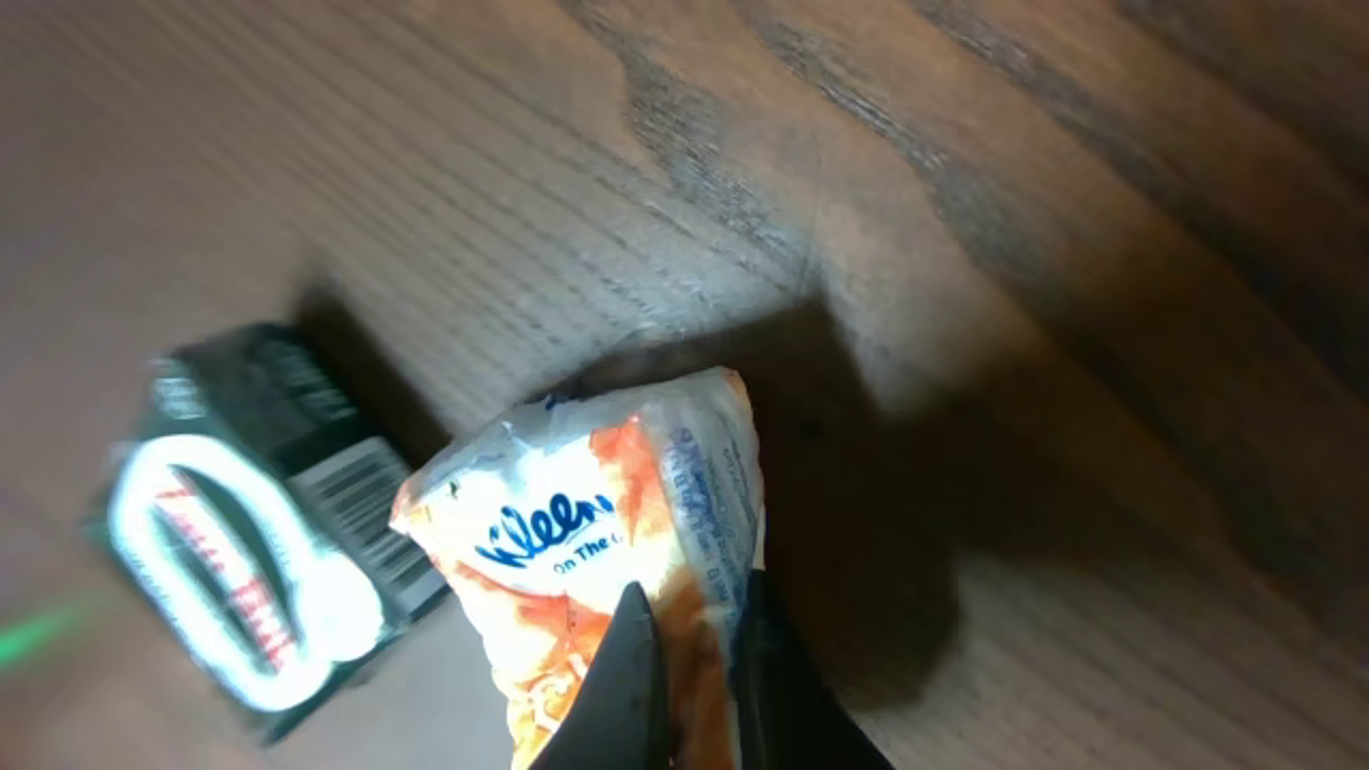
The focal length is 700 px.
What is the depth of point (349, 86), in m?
0.12
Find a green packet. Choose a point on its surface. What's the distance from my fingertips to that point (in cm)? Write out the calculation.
Where the fingertips would meet: pixel (676, 636), depth ≈ 9.5 cm
Green packet: pixel (240, 525), depth ≈ 12.2 cm
Ahead = object depth - fingertip depth = 12.2 - 9.5 = 2.7 cm
Right of the fingertips ≈ -7.7 cm
Down from the fingertips ≈ -1.0 cm
Straight-line distance = √(ahead² + right² + down²) = √(2.7² + (-7.7)² + (-1.0)²) = 8.2 cm
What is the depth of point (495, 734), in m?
0.15
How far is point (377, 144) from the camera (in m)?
0.12
